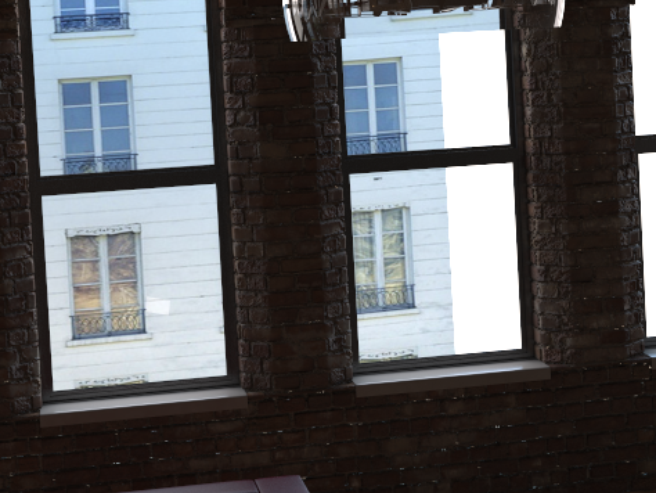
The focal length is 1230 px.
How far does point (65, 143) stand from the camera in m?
5.65

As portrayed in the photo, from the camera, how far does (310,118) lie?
18.6ft

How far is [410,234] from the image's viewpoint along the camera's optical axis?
6046 millimetres

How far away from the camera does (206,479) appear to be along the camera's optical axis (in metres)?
5.83

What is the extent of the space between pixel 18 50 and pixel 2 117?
0.31 meters

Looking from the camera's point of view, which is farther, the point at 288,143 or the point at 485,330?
the point at 485,330

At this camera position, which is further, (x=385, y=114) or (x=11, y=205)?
(x=385, y=114)

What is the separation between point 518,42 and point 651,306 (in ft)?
4.89

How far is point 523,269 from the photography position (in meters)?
6.18

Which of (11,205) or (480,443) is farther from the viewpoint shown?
(480,443)

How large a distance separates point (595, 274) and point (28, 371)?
8.94ft

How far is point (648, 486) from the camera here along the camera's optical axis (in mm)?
6314

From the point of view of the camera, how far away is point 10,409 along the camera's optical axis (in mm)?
5588

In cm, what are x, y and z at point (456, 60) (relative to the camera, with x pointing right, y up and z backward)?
(62, 91, -599)

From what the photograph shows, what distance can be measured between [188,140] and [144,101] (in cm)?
28

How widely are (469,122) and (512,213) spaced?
496 millimetres

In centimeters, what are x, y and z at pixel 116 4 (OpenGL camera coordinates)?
(-98, 112, -559)

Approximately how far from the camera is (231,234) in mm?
5830

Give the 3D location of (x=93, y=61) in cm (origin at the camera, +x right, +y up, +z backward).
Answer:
(-109, 85, -561)

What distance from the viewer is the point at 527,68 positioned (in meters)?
5.95

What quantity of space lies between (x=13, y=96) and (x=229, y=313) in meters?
1.45
